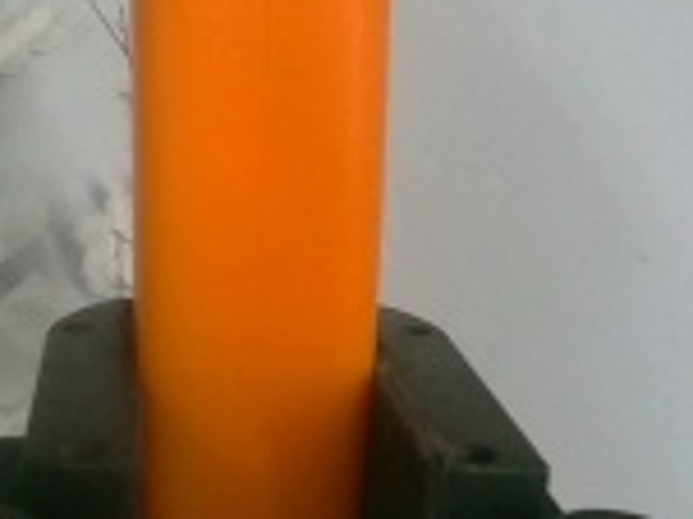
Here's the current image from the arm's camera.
> Quick one: depth of the spot at pixel 387,475?
~87 mm
> Taking depth into account, what's the distance between the spot at pixel 612,167 and the spot at pixel 20,103?
~158 mm
> From the camera, how far is the spot at pixel 493,25?
~290 mm
> Length of the straight line joining the spot at pixel 240,39 and the spot at pixel 580,241?
~207 mm
> Tell me how far into the scene the spot at pixel 612,167 sits, measured from the camera.
~288 mm
> how far is the spot at pixel 493,25 from the spot at pixel 387,475 in real life
~221 mm
> Find the depth of the spot at pixel 580,241.
~279 mm
> Let me know how far beyond the spot at pixel 107,310 the spot at pixel 20,103 sits along the viewing direction.
~133 mm
